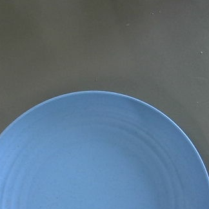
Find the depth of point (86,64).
33.0 centimetres
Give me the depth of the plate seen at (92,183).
30.2 centimetres
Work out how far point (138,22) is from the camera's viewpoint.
34.2 centimetres
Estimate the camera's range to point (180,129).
29.8 centimetres
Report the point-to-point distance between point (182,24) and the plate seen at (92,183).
20.2 centimetres
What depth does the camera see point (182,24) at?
34.3 centimetres
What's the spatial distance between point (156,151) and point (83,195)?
8.7 centimetres
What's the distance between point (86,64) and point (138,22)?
7.7 centimetres
